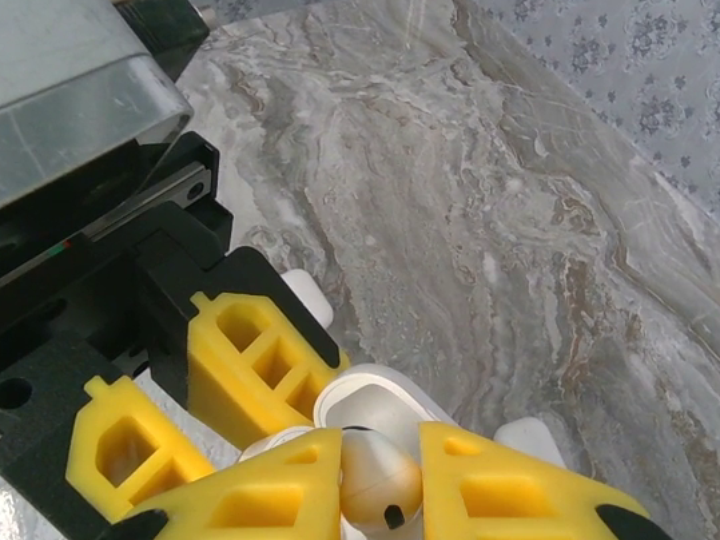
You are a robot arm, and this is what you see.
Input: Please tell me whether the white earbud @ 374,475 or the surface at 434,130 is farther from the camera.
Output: The surface at 434,130
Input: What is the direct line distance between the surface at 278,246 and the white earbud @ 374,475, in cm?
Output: 40.2 cm
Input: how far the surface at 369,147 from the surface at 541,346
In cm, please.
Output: 26.5 cm
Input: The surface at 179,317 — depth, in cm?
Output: 12.0 cm
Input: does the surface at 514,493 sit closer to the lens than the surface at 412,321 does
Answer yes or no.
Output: Yes
